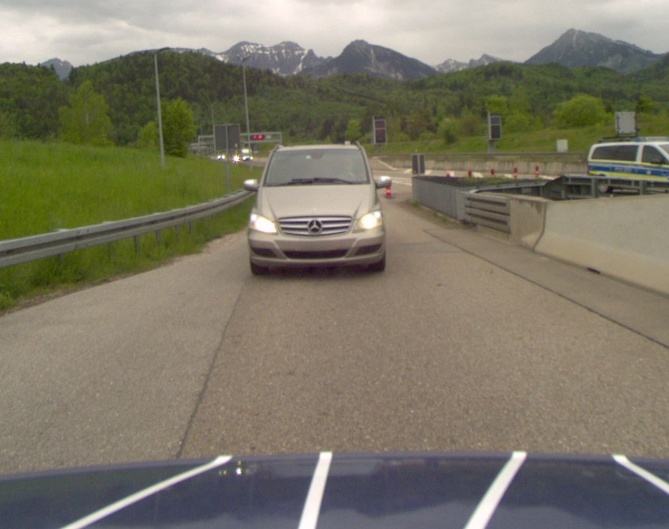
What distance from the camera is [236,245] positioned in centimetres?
1251

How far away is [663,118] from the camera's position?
69.0 m

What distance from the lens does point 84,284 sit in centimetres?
825

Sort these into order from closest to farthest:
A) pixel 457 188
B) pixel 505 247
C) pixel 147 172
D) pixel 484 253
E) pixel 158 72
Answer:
pixel 484 253 < pixel 505 247 < pixel 457 188 < pixel 147 172 < pixel 158 72

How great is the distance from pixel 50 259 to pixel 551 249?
7.10 metres

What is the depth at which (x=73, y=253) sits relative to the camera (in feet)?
26.1

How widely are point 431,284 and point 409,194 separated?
17.9m

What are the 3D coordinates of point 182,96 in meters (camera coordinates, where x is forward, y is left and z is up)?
(53.24, 14.82, 16.27)

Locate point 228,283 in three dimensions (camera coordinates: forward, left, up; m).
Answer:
(8.38, 1.54, -0.22)

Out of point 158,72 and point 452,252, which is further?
point 158,72

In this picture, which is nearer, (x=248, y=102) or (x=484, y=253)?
(x=484, y=253)

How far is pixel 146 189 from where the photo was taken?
17398mm

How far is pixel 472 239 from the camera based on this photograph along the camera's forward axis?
11937mm

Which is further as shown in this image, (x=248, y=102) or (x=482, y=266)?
(x=248, y=102)

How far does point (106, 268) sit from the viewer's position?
9.11 metres

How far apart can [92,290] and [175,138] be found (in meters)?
47.5

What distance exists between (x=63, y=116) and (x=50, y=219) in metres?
54.1

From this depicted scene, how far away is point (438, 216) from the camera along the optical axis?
16647 millimetres

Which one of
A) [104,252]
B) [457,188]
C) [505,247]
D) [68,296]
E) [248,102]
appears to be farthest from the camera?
[248,102]

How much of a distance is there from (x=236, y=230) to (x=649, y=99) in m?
59.0

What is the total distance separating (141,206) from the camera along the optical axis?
1552 centimetres

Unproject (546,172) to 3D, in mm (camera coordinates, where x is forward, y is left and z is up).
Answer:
(34887, -12986, 5757)

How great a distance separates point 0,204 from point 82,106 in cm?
5229
